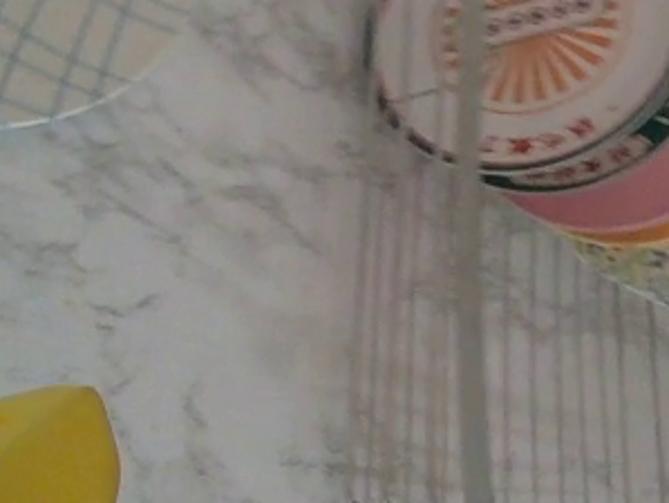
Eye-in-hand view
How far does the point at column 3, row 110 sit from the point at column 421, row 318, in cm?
Around 25.6 centimeters
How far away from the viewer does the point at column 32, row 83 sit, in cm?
Around 35.5 centimeters
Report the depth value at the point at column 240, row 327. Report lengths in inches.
Around 16.2 inches
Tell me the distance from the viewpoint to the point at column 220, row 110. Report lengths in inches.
Around 16.7 inches
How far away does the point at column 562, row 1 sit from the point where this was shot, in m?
Around 0.458 meters
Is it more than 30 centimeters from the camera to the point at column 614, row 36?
Yes
